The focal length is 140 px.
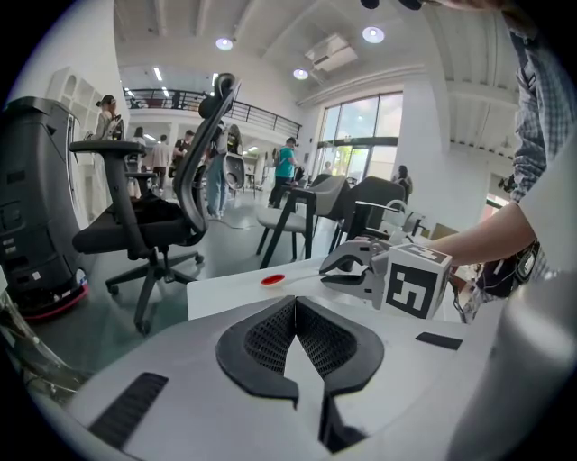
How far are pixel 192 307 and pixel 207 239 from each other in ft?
4.161

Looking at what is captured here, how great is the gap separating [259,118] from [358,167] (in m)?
4.131

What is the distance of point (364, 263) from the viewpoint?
18.7 cm

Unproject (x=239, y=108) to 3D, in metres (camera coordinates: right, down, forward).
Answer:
(-1.910, -4.455, 3.850)

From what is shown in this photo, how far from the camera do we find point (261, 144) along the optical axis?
4974mm

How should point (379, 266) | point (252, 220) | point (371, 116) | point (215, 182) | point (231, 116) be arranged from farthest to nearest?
point (231, 116) → point (371, 116) → point (252, 220) → point (215, 182) → point (379, 266)

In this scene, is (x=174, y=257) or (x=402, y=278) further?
(x=174, y=257)

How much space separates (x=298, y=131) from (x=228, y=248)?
6.323 meters

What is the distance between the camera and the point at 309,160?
202.90 inches

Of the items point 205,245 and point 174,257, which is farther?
point 205,245

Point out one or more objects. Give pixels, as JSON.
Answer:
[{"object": "black office chair", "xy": [148, 217]}]

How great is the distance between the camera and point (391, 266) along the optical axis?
0.130 metres

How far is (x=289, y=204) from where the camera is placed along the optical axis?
63.0 centimetres

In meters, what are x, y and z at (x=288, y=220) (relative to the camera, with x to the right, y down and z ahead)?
(-0.018, -0.051, 0.761)

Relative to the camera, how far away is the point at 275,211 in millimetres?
945

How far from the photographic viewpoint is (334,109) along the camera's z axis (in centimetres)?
422.1

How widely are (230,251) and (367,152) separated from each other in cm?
454.3

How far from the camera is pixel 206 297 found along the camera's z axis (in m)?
0.181
